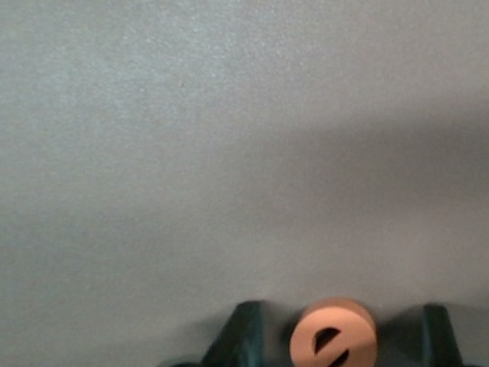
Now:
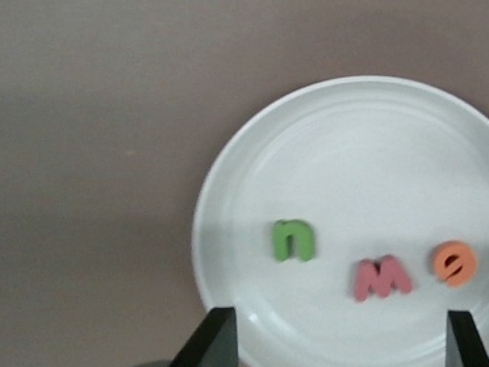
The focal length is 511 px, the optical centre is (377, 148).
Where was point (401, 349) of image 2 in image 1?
out of view
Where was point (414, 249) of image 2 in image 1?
out of view
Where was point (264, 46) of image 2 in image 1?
out of view
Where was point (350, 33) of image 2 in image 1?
out of view
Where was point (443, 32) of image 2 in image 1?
out of view
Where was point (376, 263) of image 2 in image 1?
out of view
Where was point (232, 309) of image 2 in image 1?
on the gripper
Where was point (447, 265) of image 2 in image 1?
out of view
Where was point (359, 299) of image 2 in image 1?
out of view
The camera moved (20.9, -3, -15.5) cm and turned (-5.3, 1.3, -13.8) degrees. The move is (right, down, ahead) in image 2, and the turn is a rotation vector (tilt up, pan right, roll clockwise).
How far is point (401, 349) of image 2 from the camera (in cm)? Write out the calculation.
Match in image 1: out of view, so can't triangulate
Depth by eye ~ 31.7 cm
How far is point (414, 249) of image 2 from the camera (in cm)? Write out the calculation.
Match in image 1: out of view, so can't triangulate
Depth by eye ~ 30.6 cm
